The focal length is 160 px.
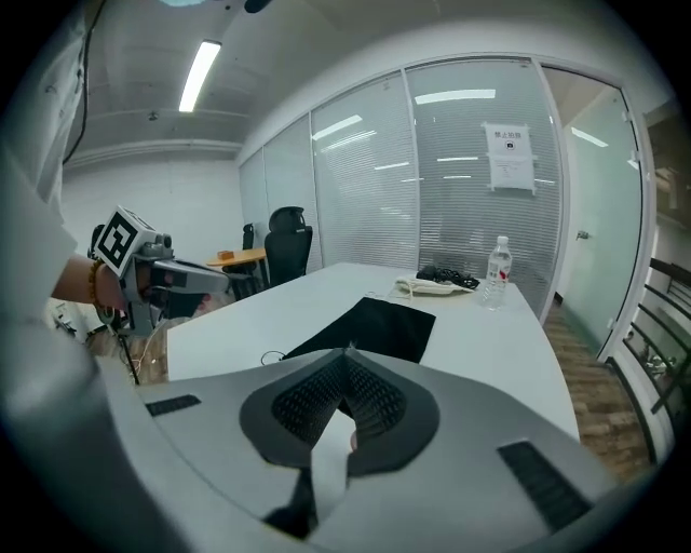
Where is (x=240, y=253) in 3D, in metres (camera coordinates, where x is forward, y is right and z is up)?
(2.017, -1.461, 0.269)

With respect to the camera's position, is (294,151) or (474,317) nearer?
(474,317)

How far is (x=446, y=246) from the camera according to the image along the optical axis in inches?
44.72

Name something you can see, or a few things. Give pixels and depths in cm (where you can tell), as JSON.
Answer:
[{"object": "bag", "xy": [373, 327], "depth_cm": 40.1}, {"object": "water bottle", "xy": [497, 271]}]

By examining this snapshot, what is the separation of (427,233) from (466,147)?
2.351 ft

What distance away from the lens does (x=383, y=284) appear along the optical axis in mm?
692

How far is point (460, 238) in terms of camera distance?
1.06m

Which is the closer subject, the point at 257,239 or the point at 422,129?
the point at 422,129

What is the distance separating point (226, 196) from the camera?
2.65 m

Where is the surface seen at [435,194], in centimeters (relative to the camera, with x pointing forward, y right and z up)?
(106.3, 67.0, 58.2)

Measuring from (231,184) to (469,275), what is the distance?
3.96m

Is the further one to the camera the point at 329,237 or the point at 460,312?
the point at 329,237

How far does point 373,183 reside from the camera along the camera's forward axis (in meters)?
1.32

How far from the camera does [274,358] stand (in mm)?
325

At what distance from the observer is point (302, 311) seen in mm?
515

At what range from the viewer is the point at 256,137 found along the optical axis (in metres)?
2.09

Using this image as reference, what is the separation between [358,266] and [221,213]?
10.506 feet

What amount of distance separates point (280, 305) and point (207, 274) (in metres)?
0.41
